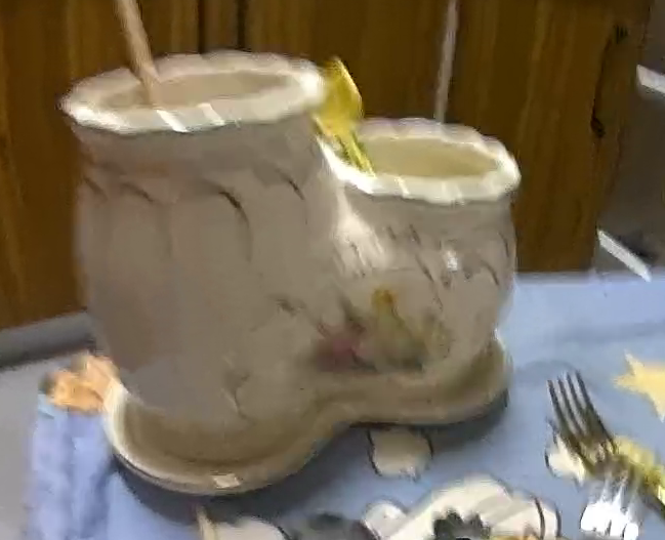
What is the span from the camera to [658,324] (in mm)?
357

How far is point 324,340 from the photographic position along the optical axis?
0.22 metres

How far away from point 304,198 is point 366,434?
123 millimetres

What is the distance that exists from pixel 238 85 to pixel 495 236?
0.373 ft

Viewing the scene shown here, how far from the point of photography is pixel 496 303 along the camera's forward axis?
245 millimetres

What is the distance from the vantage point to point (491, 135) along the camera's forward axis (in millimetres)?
1005

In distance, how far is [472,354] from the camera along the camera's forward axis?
0.26 m

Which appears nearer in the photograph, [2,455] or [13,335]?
[2,455]

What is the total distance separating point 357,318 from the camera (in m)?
0.23

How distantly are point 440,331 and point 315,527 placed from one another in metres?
0.09

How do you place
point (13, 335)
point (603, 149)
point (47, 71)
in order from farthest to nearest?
point (13, 335) > point (47, 71) > point (603, 149)

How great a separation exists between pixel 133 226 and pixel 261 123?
48 mm

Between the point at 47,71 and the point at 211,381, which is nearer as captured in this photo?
the point at 211,381

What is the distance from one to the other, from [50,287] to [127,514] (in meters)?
0.96

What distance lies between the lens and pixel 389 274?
0.734 ft

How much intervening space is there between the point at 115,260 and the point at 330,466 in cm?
12.9

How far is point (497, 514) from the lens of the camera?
0.23 m

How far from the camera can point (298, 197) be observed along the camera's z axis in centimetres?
19.5

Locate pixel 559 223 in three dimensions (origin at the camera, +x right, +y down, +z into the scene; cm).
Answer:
(31.8, -7.3, 85.8)

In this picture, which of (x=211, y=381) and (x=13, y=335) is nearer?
(x=211, y=381)

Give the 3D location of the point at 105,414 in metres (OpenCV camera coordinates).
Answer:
(-0.107, 0.061, 0.275)

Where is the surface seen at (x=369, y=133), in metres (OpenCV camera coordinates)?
(0.015, -0.060, 0.274)

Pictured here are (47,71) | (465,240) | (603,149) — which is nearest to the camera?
(465,240)
